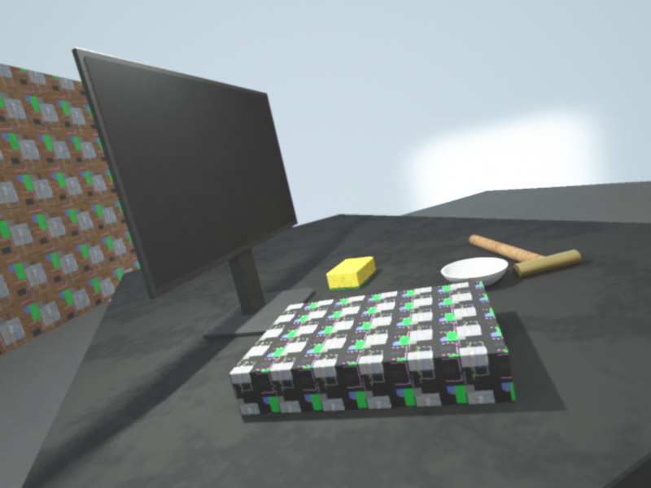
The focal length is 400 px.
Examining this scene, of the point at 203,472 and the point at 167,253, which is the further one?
the point at 167,253

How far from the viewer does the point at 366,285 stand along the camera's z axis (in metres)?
0.87

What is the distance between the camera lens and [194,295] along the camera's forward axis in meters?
1.13

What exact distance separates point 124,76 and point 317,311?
0.44 meters

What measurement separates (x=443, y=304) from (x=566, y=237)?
0.53 metres

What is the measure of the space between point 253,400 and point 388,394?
15.9 cm

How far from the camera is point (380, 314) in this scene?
544mm

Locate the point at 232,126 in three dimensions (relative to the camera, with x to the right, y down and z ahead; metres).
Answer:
(-0.190, -0.240, 0.822)

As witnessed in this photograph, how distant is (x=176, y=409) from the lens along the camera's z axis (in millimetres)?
526

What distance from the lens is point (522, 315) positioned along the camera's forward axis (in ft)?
1.87

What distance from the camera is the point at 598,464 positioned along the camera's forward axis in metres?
0.30

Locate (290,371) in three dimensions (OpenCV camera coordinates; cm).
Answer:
(-3.9, 14.2, 44.8)

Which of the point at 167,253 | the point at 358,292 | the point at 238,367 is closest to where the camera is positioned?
the point at 238,367

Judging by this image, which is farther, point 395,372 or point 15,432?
point 15,432

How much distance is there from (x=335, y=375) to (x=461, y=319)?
0.16m

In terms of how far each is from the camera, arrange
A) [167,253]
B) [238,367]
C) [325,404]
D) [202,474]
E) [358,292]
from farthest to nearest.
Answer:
1. [358,292]
2. [167,253]
3. [238,367]
4. [325,404]
5. [202,474]

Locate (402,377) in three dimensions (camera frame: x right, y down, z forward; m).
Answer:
(0.079, 0.138, 0.416)

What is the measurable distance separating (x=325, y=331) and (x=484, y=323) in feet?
0.64

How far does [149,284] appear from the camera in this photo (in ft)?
1.83

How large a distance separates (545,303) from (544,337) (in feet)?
0.35

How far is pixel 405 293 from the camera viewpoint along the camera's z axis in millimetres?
603

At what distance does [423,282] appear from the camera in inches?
31.59
